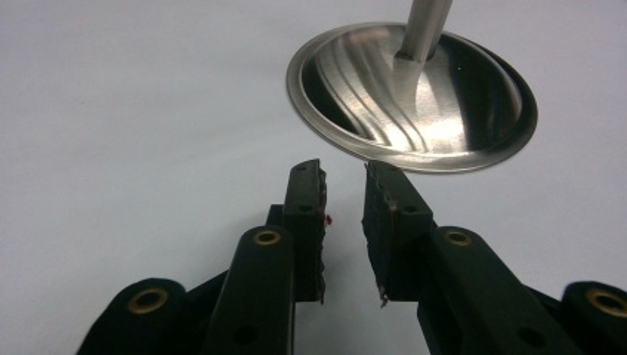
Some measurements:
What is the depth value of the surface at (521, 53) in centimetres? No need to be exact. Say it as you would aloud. Twenty-three centimetres.
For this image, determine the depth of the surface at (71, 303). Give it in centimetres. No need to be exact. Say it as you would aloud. Eleven centimetres.
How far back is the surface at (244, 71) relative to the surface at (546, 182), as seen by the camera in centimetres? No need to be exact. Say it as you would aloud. Five centimetres.
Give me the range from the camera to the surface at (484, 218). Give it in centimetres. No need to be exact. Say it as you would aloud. Fourteen centimetres.
